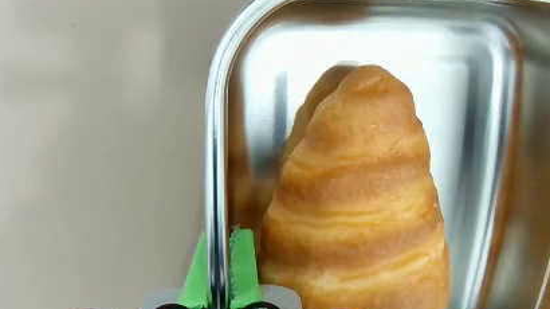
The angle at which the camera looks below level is 77 deg.
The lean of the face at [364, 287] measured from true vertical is 76 deg.
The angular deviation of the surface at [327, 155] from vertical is 57 deg.
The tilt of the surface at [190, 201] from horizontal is 0 deg.
